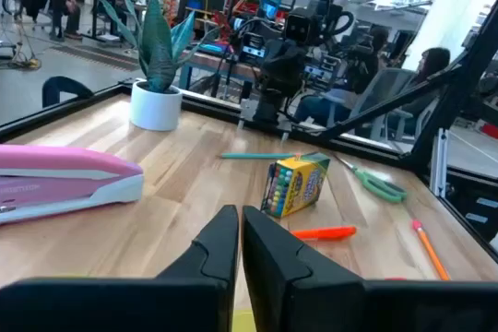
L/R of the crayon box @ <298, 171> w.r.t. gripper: Right.
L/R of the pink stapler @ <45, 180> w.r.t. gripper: Left.
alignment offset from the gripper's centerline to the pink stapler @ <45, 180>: Left 184 millimeters / down 58 millimeters.
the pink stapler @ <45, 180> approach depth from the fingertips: 180 millimeters.
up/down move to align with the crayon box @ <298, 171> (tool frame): Down 83 millimeters.
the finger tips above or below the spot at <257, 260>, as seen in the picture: Above.
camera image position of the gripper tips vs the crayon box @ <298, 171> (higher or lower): Lower.
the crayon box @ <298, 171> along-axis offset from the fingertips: 273 millimeters.
